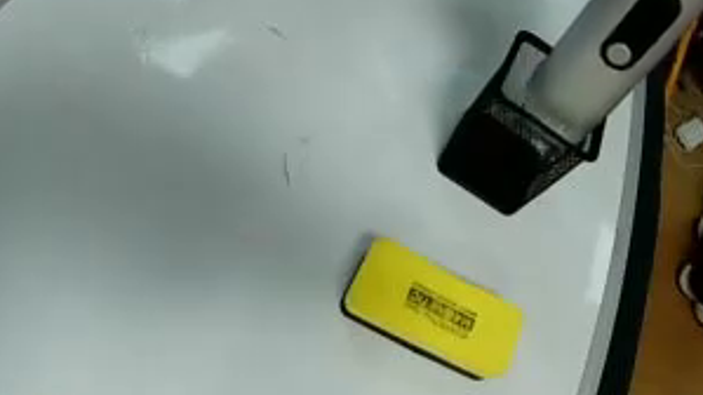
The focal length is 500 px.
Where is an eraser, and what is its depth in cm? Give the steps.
Location: (431, 304)
Endpoints: (415, 351), (454, 273)
Size in pixels = sqrt((454 - 415)**2 + (351 - 273)**2) = 87 px
Actual size ~ 5.4 cm
Depth = focal length * actual size / size in pixels = 500 * 5.4 / 87 = 31.0 cm
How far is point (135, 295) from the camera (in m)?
0.270
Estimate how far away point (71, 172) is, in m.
0.288
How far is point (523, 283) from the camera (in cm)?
34.2
